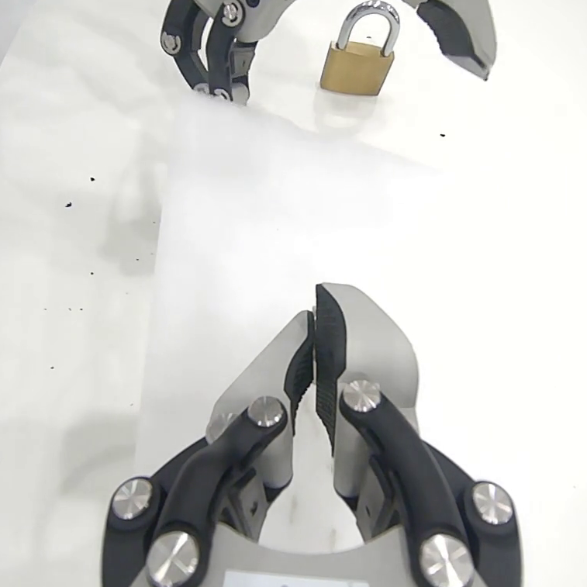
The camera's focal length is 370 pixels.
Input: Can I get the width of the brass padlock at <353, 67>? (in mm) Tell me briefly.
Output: Measured across, the brass padlock at <353, 67> comes to 40 millimeters.
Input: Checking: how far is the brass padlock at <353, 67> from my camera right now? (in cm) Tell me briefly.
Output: The camera sees the brass padlock at <353, 67> at a depth of 25.0 centimeters.
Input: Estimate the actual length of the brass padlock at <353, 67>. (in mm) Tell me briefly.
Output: The longest visible dimension of the brass padlock at <353, 67> is 60 millimeters.
